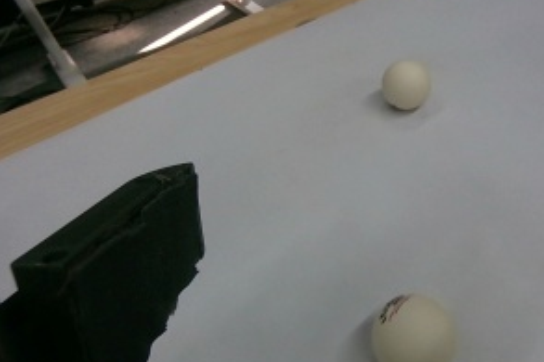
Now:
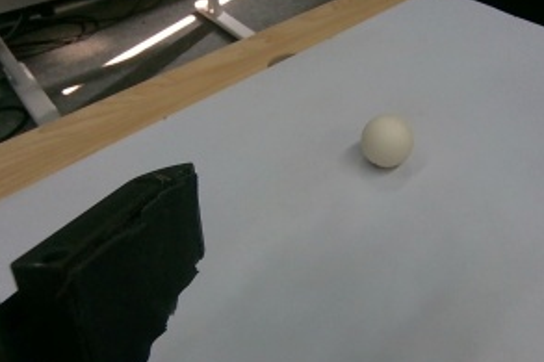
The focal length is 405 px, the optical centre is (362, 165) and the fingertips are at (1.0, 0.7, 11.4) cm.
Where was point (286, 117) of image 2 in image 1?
[312, 69]
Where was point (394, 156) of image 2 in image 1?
[413, 100]
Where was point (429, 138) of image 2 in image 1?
[447, 87]
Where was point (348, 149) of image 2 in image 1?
[369, 95]
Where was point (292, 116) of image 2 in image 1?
[317, 67]
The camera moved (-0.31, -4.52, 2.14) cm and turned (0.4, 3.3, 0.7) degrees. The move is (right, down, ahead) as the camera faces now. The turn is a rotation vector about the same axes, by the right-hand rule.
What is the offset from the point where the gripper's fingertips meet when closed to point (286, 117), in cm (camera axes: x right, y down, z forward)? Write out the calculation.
In image 1: (312, 69)
Lens distortion: small
Corrected for the turn = (312, 69) rotated by (-0.4, -3.3, -0.7) degrees = (287, 72)
Disparity in y = 72 - 117 = -45 px
Pixels from centre = 72 - 165 = -93 px
Depth = (focal length * move down - pixels from centre * move ahead) / disparity = (405 * (-4.52) - (-93) * 2.14) / (-45) = (-1830.6 - (-199.02)) / (-45) = -1631.58 / (-45) = 36.3 cm
Right of the camera = (x - centre x) * depth / focal length = (286 - 362) * 36.3 / 405 = -6.8 cm
Down from the camera = (y - centre y) * depth / focal length = (117 - 165) * 36.3 / 405 = -4.3 cm
From the fingertips = (right, down, depth) - fingertips = (-6.8, -4.3, 36.3) - (1.0, 0.7, 11.4) = (-7.8, -5.0, 24.9) cm
Is that point where the fingertips would close? no
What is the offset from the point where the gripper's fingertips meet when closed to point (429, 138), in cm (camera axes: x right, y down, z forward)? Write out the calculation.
In image 1: (447, 87)
Lens distortion: small
Corrected for the turn = (447, 87) rotated by (-0.4, -3.3, -0.7) degrees = (422, 90)
Disparity in y = 90 - 138 = -48 px
Pixels from centre = 90 - 165 = -75 px
Depth = (focal length * move down - pixels from centre * move ahead) / disparity = (405 * (-4.52) - (-75) * 2.14) / (-48) = (-1830.6 - (-160.5)) / (-48) = -1670.1 / (-48) = 34.8 cm
Right of the camera = (x - centre x) * depth / focal length = (429 - 362) * 34.8 / 405 = 5.8 cm
Down from the camera = (y - centre y) * depth / focal length = (138 - 165) * 34.8 / 405 = -2.3 cm
From the fingertips = (right, down, depth) - fingertips = (5.8, -2.3, 34.8) - (1.0, 0.7, 11.4) = (4.8, -3.0, 23.4) cm
Is that point where the fingertips would close? no
